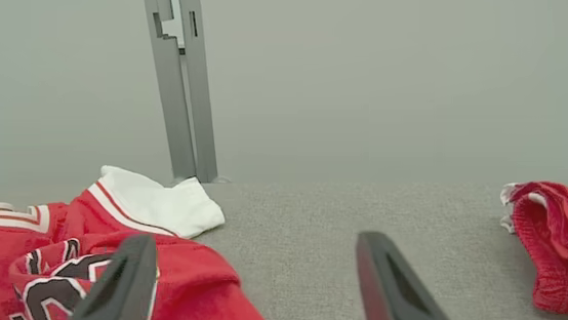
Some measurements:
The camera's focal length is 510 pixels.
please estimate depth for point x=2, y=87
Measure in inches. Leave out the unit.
31.2
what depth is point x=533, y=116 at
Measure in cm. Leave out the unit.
77.3
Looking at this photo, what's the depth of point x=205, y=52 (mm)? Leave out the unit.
756
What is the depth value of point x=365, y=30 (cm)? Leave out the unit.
73.3
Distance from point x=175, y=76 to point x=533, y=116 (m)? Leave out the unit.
0.529
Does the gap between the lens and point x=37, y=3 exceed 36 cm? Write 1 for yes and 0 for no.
1
